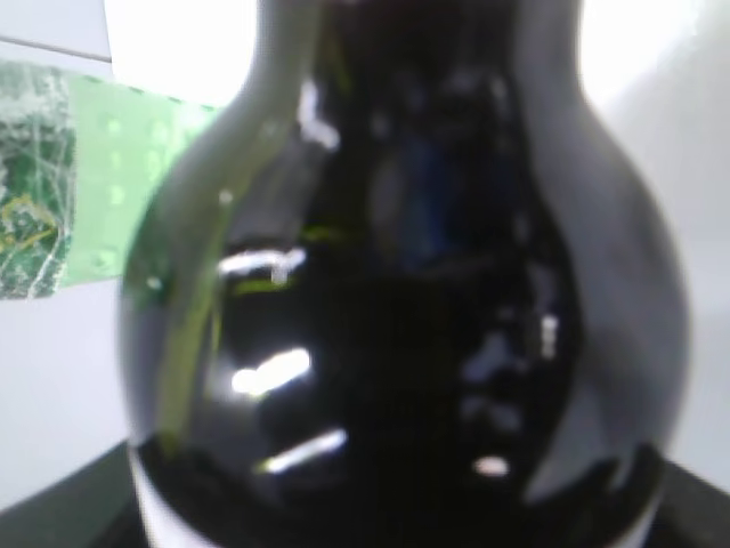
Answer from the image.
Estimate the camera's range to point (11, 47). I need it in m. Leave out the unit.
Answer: 0.35
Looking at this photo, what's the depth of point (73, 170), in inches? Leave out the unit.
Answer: 5
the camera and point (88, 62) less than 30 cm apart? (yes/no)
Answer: No.
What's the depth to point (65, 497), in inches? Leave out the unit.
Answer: 3
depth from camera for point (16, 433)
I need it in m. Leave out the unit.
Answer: 0.33
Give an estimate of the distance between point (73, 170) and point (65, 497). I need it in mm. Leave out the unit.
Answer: 88
